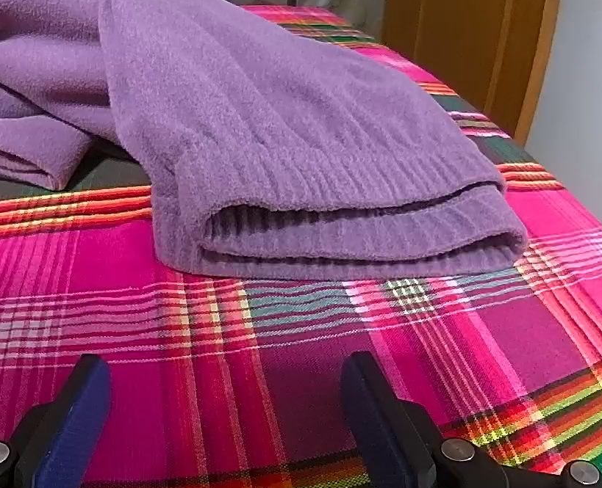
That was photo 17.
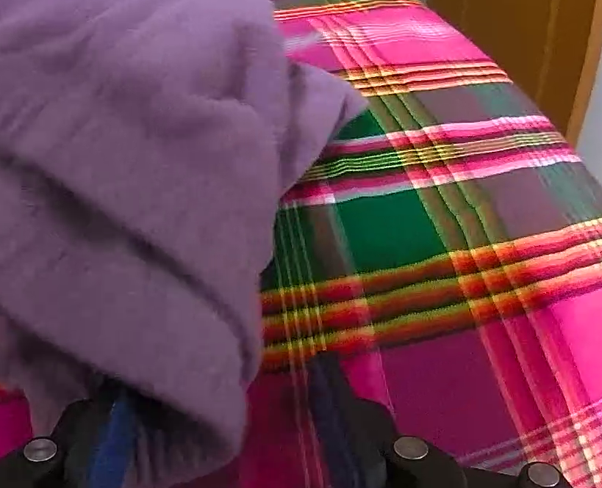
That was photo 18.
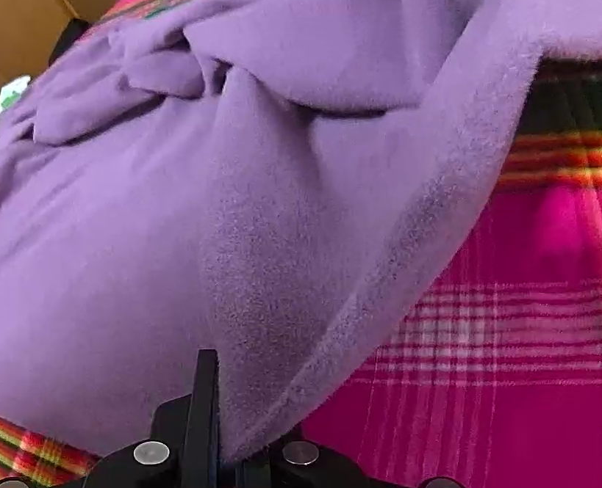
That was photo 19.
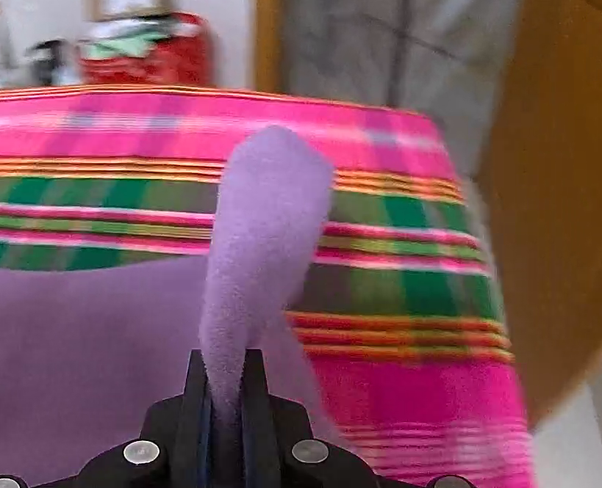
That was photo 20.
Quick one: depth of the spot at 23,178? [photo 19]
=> 277 millimetres.
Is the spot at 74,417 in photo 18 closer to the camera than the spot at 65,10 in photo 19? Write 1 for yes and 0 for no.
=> 1
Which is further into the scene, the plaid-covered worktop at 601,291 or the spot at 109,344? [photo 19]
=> The spot at 109,344.
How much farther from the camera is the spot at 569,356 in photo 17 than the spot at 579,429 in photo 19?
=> 47 millimetres.
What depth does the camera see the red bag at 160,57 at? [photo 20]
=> 900 millimetres.
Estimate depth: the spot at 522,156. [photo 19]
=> 154 millimetres.
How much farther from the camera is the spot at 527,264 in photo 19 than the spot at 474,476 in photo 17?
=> 61 millimetres.
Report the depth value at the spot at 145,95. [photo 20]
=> 414 millimetres.
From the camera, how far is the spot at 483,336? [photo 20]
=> 237 millimetres.
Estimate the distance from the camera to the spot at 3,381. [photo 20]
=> 178 millimetres.
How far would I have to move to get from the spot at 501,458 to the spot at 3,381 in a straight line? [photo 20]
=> 241 millimetres.
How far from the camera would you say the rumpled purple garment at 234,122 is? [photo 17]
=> 149 millimetres.
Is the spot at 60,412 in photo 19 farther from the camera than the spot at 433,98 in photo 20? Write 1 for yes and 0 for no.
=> 0
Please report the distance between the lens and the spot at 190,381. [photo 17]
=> 122 millimetres.
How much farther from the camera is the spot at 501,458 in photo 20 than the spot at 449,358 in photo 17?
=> 45 millimetres.
